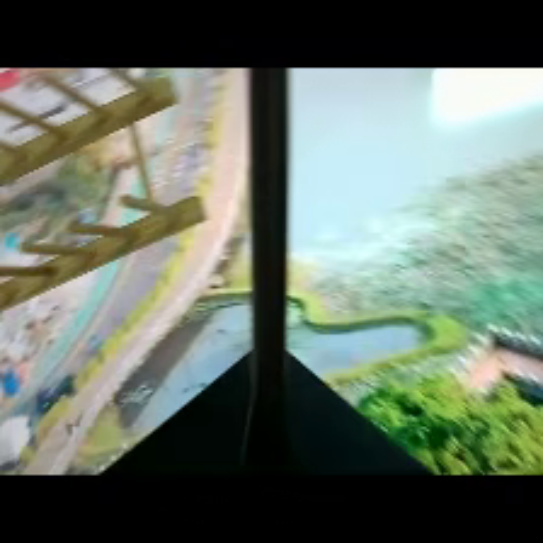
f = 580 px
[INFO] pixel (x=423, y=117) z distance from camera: 39.8 cm
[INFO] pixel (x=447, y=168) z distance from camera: 39.3 cm
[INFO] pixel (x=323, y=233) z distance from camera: 41.7 cm
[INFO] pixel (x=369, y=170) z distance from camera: 40.7 cm
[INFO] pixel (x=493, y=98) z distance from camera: 38.6 cm
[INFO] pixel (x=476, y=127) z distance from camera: 38.8 cm
